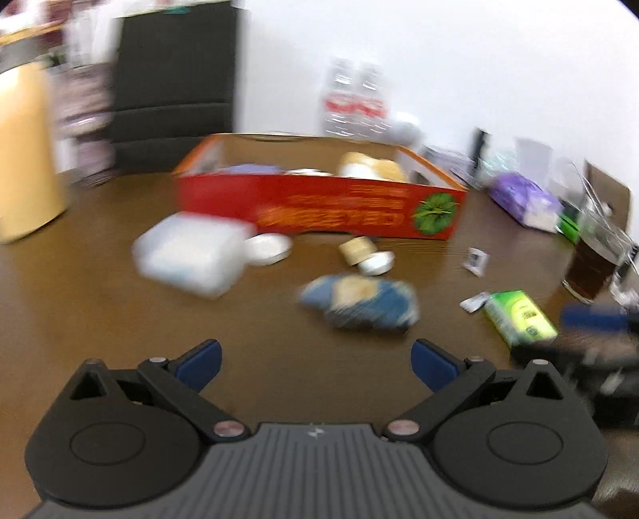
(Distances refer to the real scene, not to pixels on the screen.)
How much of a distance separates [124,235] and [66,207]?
19.5 centimetres

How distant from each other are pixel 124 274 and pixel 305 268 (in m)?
0.178

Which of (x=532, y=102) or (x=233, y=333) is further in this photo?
(x=532, y=102)

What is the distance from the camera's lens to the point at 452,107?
58.1 centimetres

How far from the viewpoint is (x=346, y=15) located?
1.455 feet

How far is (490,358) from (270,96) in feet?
1.951

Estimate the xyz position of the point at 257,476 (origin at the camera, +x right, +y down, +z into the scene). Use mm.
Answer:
(-11, 38, 45)

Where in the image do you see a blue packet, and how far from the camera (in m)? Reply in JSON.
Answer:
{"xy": [359, 303], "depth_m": 0.227}

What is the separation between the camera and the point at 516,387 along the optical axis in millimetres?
69

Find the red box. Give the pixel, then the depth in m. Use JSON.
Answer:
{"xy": [319, 207], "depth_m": 0.307}

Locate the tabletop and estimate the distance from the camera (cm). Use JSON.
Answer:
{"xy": [100, 303], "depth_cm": 20.6}

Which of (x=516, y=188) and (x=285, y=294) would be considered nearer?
(x=285, y=294)

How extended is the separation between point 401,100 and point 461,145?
196 mm

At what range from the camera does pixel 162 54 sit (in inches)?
14.39

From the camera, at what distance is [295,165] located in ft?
1.613

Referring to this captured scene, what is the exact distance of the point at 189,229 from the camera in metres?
0.238

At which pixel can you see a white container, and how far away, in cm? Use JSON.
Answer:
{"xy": [187, 255], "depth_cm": 21.7}

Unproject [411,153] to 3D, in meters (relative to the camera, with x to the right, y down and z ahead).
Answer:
(0.156, -0.192, 0.455)

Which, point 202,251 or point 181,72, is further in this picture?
point 181,72

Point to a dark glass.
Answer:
(591, 263)

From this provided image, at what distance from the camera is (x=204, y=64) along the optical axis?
15.35 inches

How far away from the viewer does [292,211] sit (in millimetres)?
305
